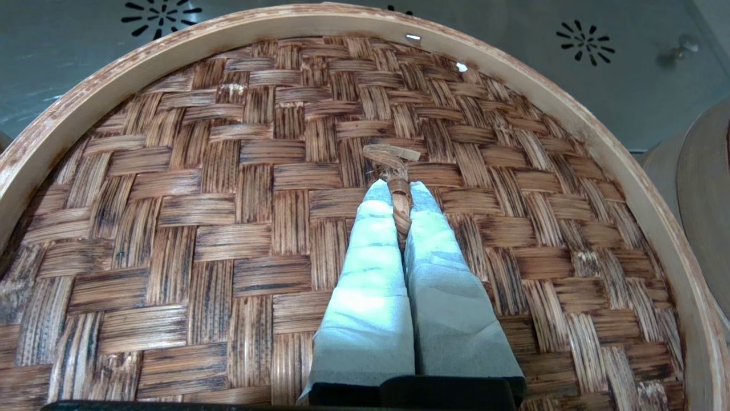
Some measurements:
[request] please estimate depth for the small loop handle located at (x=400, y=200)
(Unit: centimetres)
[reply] 13cm
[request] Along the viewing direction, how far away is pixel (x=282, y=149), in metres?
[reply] 0.14m
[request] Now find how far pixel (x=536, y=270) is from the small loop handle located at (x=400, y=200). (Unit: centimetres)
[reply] 5cm
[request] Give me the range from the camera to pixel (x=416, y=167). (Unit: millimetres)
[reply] 143mm
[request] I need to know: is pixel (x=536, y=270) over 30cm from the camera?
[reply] no
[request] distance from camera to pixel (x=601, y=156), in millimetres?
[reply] 162mm
